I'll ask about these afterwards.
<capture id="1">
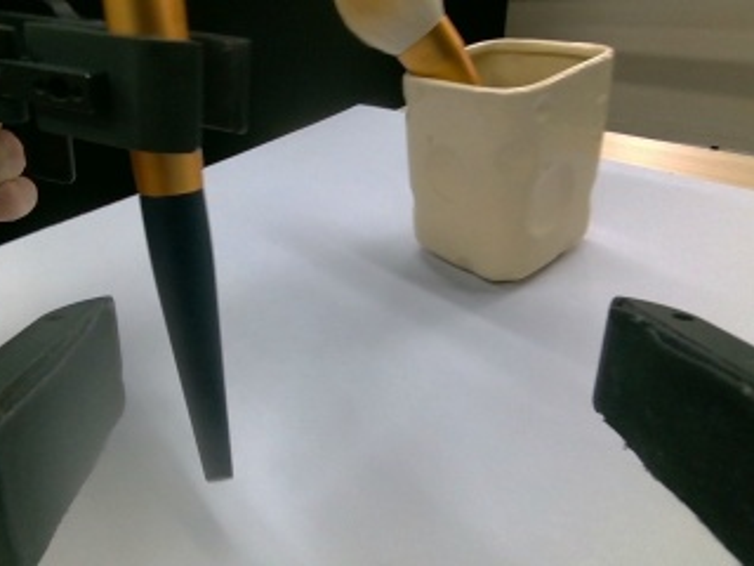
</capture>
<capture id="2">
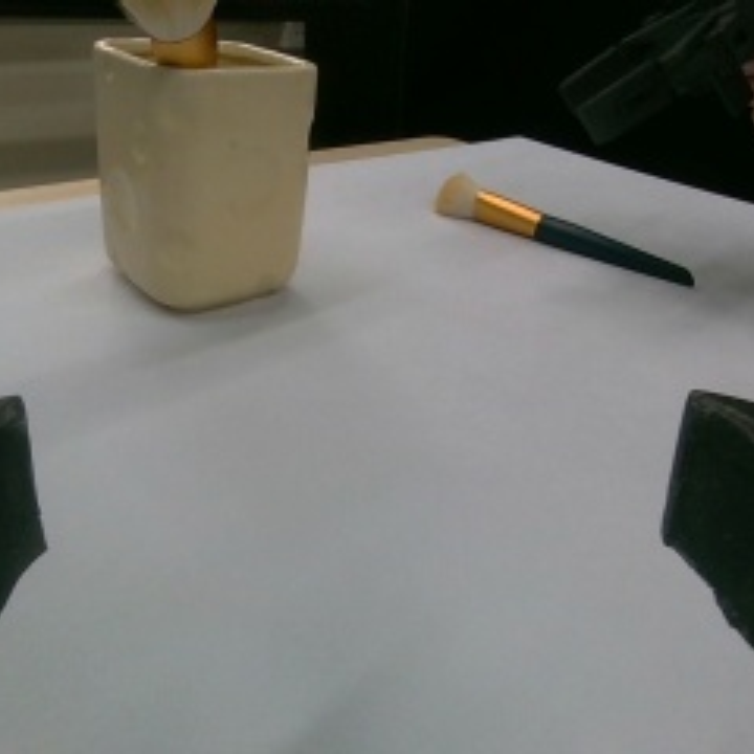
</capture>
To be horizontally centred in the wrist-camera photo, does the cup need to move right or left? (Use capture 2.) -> Right
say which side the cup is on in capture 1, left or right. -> Right
